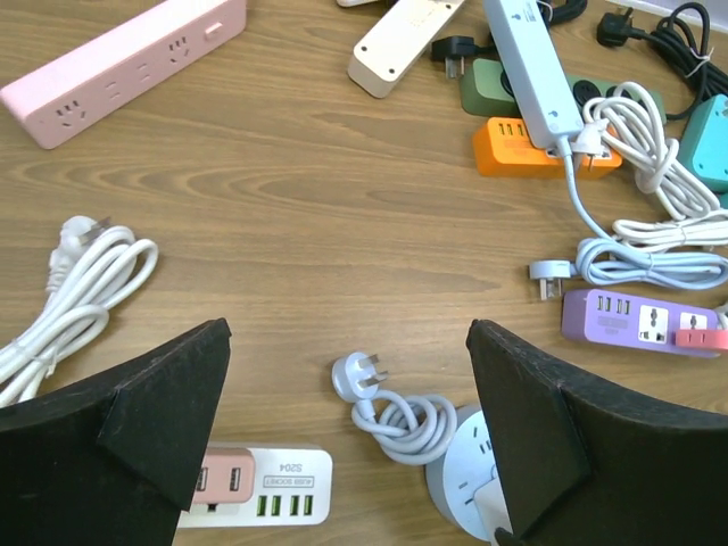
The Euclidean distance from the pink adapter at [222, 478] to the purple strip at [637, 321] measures 38.3 centimetres.
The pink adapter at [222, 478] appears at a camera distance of 24.9 centimetres.
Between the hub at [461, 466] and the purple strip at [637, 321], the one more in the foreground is the hub.
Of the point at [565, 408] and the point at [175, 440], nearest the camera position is the point at [565, 408].
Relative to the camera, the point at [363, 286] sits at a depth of 38.3 centimetres.
